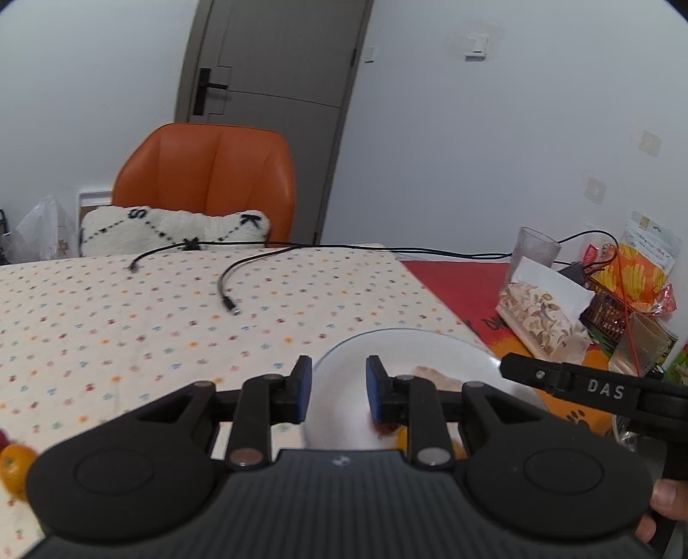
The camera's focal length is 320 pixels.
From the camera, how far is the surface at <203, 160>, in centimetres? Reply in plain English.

70.6 cm from the camera.

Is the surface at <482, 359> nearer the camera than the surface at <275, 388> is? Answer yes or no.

no

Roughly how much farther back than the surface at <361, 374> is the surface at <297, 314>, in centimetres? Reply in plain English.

8.7 cm behind.

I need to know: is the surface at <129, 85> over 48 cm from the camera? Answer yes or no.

yes

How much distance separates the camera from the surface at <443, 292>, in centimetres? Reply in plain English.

The surface at <443, 292> sits about 46.6 cm away.

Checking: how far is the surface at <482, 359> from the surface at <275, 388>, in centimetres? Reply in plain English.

23.0 cm or so.

